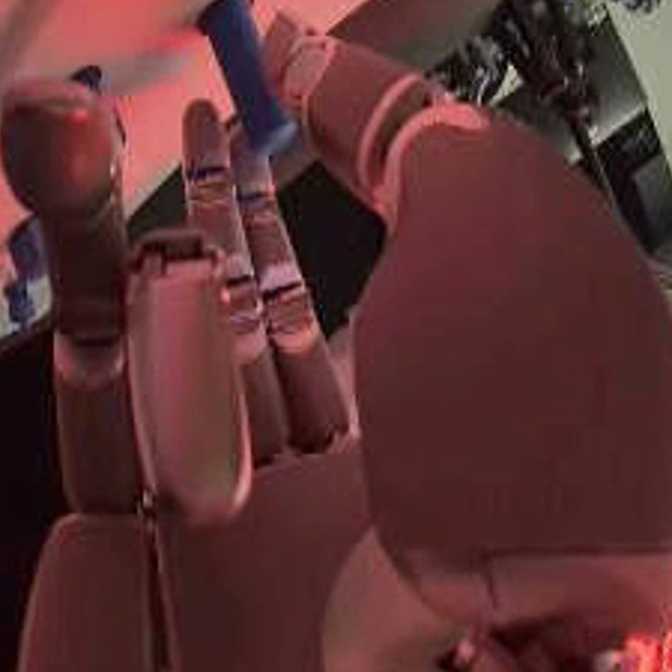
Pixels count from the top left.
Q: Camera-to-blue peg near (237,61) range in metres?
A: 0.108 m.
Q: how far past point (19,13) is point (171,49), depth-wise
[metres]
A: 0.055 m.
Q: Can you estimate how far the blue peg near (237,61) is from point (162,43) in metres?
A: 0.029 m.
